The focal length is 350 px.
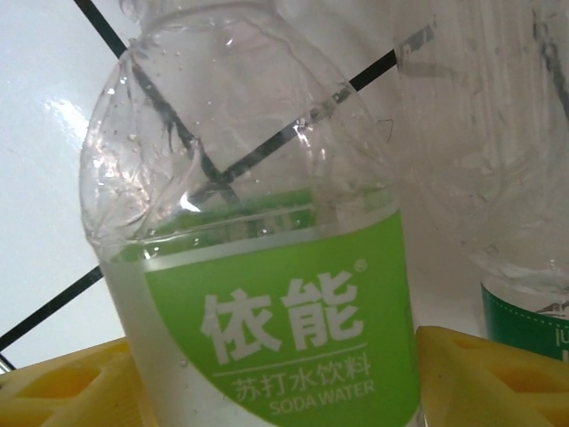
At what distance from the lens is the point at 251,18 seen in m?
0.10

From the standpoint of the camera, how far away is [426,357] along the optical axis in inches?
3.33

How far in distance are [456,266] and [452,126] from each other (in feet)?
0.15

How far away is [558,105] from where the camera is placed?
10.4 cm

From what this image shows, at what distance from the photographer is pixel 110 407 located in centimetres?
6.4

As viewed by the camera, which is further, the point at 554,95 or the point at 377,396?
the point at 554,95

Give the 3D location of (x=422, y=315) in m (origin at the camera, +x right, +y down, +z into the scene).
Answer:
(0.047, 0.033, 0.119)

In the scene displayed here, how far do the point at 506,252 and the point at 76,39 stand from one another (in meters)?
0.15

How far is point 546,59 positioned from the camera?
101 mm

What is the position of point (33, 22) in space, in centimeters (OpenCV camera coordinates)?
(-7.0, -5.4, 9.7)

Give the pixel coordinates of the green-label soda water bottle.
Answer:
[276,328]

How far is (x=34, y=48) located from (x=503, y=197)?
0.15 metres

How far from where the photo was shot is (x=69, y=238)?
4.40 inches

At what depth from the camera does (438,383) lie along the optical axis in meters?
0.08

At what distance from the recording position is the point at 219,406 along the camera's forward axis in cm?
6.0

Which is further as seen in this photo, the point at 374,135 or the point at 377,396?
the point at 374,135

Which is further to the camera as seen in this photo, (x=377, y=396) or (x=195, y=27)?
(x=195, y=27)

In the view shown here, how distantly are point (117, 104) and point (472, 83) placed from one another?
104mm
